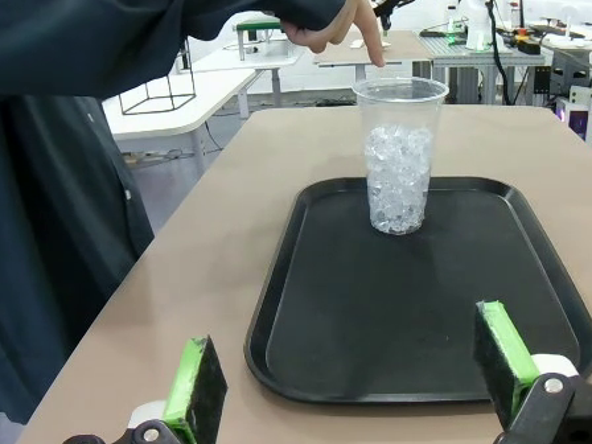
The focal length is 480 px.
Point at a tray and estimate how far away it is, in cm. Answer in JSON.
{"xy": [364, 319], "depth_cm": 37.7}
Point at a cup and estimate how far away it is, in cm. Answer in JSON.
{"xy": [399, 107], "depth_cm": 41.6}
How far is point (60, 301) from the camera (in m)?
0.431
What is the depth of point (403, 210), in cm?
47.1
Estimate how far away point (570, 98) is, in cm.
244.2
